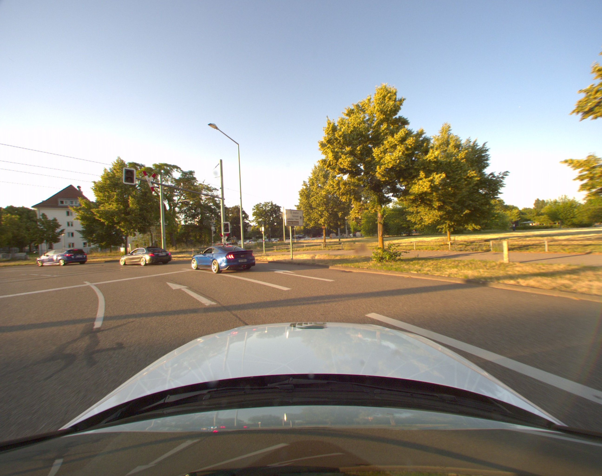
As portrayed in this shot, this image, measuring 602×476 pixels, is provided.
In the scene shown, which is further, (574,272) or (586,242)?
(586,242)

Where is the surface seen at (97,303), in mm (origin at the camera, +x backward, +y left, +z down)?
(-5925, 5463, 1729)

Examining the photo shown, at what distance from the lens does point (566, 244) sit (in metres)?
13.0

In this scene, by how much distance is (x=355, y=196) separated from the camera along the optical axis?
13.2 meters

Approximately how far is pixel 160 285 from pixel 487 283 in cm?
1072

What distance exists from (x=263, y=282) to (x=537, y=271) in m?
9.30

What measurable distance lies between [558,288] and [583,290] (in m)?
0.36

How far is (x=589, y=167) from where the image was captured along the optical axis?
20.4 ft

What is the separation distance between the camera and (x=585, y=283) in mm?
5618

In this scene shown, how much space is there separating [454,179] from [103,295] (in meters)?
14.5

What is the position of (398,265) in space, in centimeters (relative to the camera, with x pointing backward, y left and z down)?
(-1005, -416, 128)

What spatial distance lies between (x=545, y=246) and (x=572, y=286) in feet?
36.5

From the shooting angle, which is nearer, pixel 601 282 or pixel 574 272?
pixel 601 282

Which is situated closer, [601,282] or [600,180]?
[601,282]

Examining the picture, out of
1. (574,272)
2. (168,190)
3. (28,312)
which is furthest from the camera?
(168,190)

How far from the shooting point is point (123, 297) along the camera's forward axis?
661cm

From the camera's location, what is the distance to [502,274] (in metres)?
7.09

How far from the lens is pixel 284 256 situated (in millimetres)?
16942

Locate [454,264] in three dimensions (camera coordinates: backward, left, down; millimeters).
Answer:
(-9660, -6418, 1195)

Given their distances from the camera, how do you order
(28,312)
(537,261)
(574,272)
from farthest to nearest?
(537,261)
(574,272)
(28,312)

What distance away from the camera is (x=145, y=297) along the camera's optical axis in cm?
639

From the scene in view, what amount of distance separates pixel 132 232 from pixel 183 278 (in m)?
22.1

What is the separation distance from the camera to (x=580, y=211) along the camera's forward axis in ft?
214
